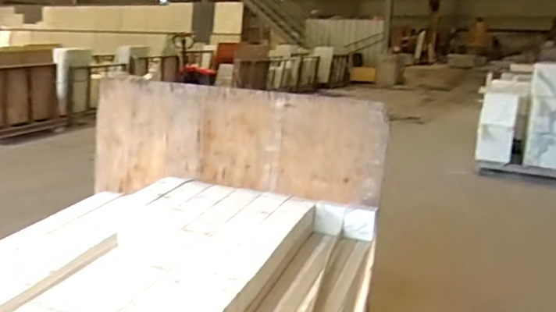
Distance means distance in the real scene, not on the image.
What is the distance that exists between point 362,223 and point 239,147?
553 millimetres

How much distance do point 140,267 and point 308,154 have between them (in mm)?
762

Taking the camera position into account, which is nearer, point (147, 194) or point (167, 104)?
point (147, 194)

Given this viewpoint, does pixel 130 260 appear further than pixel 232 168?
No

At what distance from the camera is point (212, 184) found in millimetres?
1787

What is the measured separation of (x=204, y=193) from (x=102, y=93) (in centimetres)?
70.4

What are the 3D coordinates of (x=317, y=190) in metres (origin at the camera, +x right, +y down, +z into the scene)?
(0.146, 0.129, 1.693)

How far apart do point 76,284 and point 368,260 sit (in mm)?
894

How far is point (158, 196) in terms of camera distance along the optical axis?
5.494 ft

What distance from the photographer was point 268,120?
1.72 meters

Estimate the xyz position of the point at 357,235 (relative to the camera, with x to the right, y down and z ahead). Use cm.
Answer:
(27.7, 27.7, 159.8)

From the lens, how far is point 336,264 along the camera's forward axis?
1332 mm

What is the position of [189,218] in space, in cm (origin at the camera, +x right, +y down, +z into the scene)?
(-29.1, 20.6, 149.7)

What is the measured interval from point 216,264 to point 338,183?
629 millimetres

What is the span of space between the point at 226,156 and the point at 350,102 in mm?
527

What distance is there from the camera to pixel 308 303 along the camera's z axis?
1.19 meters

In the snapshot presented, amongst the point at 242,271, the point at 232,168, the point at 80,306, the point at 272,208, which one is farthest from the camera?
the point at 232,168

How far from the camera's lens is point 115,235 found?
1.48 m

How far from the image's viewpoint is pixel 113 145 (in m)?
2.00

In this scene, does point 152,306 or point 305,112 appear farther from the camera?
point 305,112

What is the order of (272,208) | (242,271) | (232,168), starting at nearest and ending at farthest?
(242,271) < (272,208) < (232,168)

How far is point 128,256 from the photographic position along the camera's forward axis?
126.7 cm

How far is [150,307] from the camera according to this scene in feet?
3.38
